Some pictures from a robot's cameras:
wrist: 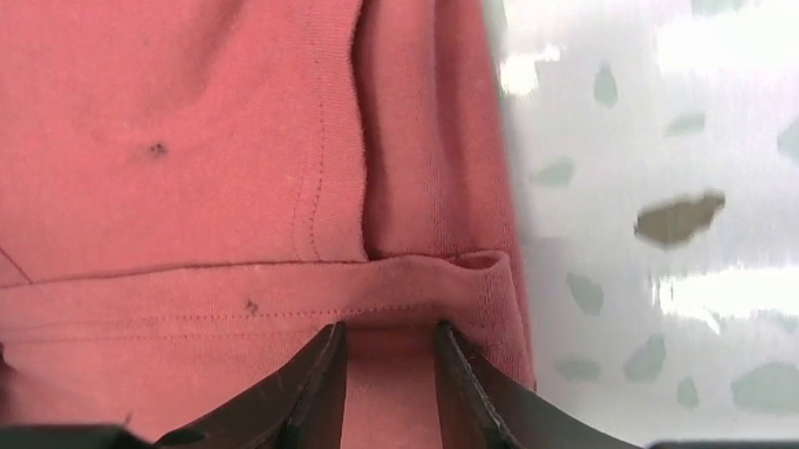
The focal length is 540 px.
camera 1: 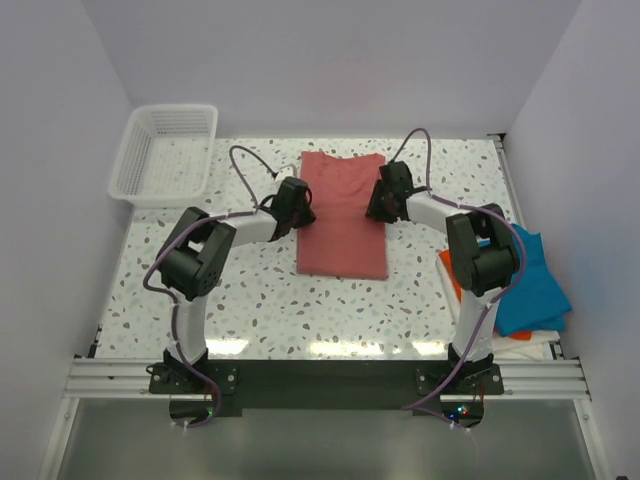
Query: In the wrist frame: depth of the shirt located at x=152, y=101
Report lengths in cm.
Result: 15.6 centimeters
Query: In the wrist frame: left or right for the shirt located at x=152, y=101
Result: left
